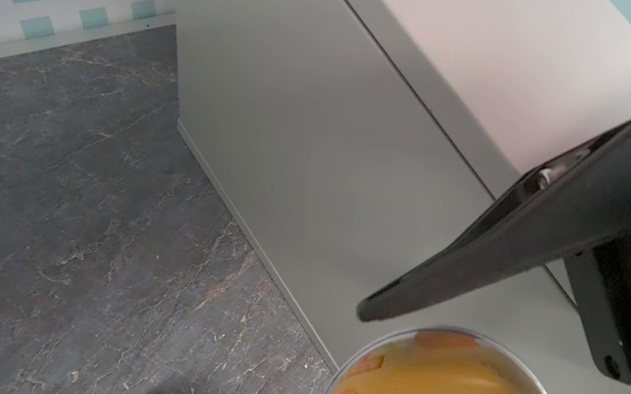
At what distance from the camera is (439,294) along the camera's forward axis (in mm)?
94

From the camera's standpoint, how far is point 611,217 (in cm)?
8.0

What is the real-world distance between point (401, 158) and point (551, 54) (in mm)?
106

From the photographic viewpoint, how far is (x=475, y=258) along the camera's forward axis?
0.091 m

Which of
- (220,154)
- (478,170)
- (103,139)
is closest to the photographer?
(478,170)

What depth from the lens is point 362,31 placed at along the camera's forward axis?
251mm

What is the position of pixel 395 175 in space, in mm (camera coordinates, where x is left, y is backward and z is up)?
(-50, -269, 12)

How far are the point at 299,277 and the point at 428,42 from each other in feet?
0.932

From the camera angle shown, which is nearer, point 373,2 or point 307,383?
point 373,2

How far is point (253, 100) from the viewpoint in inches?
15.68

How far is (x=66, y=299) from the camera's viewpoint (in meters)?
0.473

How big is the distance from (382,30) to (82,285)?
1.253ft

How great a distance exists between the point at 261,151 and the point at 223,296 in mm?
164

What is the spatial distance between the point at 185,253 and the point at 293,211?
0.161 meters

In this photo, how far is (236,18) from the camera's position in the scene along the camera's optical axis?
0.372m

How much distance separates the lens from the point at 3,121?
0.554 metres

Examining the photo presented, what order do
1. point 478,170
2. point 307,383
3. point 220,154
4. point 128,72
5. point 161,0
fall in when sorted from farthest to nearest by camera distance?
point 161,0 > point 128,72 > point 220,154 > point 307,383 > point 478,170

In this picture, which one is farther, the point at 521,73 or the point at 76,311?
the point at 76,311

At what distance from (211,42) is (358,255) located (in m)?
0.217

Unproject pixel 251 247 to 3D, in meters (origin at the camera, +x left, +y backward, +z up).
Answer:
(0.065, -0.534, -0.055)

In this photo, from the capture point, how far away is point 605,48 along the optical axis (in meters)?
0.270

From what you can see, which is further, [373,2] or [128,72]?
[128,72]

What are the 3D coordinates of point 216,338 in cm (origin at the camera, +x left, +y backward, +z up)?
(9.3, -47.6, -13.4)
